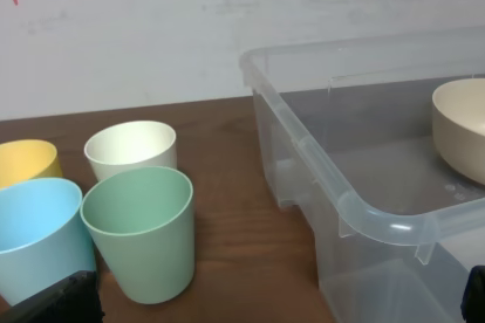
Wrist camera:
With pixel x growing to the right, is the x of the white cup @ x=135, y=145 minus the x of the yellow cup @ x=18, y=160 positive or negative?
positive
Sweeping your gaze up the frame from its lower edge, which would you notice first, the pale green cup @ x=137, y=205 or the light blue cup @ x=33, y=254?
the light blue cup
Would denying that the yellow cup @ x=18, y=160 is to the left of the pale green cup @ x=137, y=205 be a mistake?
yes
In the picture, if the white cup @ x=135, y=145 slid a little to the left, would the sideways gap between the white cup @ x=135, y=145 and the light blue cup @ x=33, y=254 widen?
no
